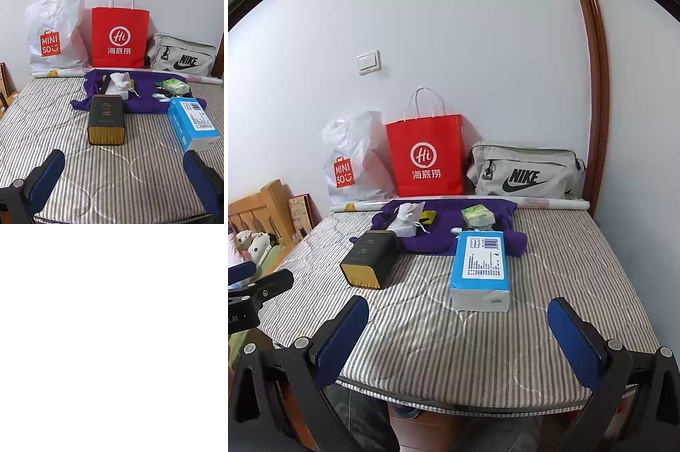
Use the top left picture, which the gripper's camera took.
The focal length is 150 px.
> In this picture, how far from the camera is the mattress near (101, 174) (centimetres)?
28.9
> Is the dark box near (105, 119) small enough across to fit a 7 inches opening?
Yes
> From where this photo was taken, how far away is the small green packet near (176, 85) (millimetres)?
449
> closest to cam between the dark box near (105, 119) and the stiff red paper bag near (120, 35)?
dark box
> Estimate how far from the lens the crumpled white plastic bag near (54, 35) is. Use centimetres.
48.6
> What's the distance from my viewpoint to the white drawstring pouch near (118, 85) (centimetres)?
44.3
